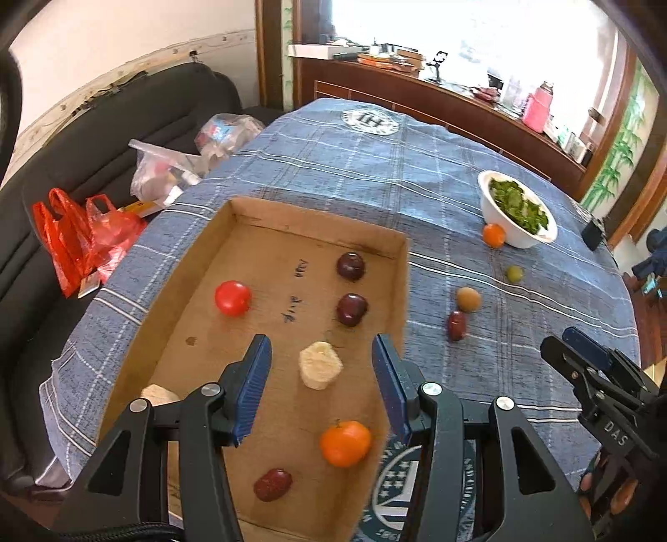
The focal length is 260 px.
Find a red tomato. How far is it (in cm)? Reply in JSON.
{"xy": [232, 294], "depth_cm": 21.2}
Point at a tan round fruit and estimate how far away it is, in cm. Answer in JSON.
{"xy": [469, 299], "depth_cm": 23.2}
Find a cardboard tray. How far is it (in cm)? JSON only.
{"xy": [281, 249], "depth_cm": 27.7}
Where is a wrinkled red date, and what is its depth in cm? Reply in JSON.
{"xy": [274, 484], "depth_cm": 13.5}
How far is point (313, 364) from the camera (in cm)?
18.2
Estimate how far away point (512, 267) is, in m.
0.27
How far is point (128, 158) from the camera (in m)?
0.69
